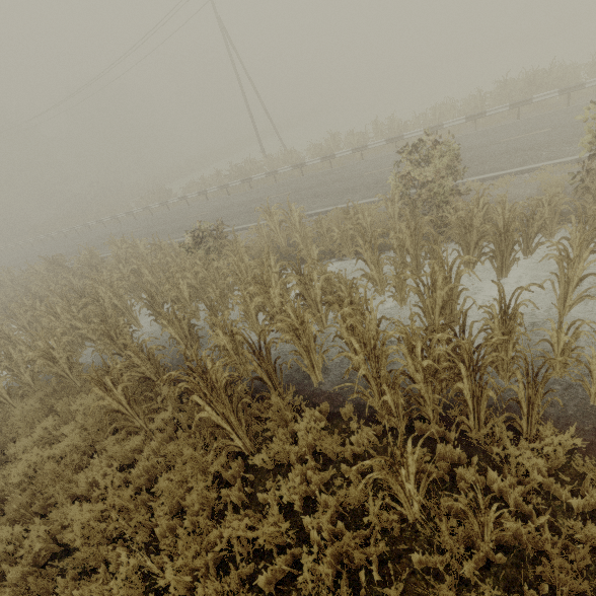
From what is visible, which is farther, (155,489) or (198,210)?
(198,210)

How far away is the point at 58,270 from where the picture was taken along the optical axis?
53.1 ft

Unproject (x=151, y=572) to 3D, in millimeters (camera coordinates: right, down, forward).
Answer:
(-2033, 3820, 4507)

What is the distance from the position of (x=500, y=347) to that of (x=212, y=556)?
486 cm

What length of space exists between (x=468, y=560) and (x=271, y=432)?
3.37 meters

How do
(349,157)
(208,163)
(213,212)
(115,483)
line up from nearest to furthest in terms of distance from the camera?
(115,483) → (213,212) → (349,157) → (208,163)

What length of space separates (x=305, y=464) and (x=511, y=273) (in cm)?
635

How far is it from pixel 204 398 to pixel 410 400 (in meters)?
3.17

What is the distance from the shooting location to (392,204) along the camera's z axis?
9452 millimetres

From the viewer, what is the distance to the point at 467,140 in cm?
1539

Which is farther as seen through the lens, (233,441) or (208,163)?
(208,163)

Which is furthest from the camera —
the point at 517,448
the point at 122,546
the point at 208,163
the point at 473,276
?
the point at 208,163

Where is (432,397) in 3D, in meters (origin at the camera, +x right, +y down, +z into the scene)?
(1.84, 1.37, 4.39)

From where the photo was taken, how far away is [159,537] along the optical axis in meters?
4.68

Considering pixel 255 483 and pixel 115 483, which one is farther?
pixel 115 483

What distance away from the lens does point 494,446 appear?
14.2 feet

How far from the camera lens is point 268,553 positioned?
422 centimetres

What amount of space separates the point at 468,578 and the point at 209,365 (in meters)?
4.23
